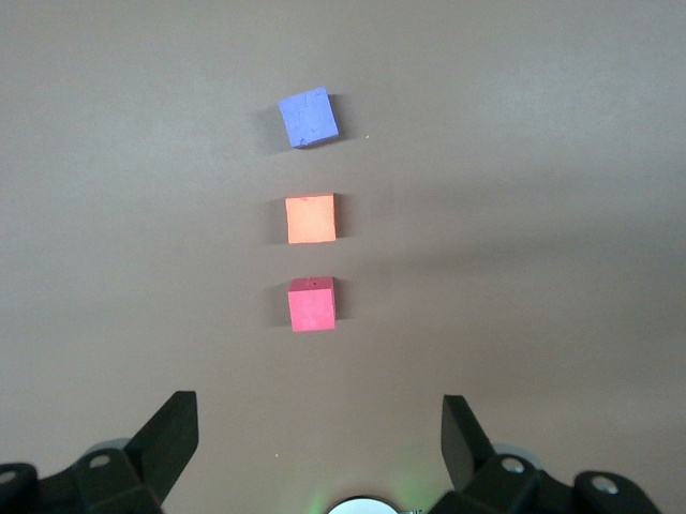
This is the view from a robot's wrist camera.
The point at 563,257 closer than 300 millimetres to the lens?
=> nope
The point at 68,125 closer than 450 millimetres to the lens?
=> nope
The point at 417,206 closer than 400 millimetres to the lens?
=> nope
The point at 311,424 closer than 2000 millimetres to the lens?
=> yep
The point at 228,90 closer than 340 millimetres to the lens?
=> nope
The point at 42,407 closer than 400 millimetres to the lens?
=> nope
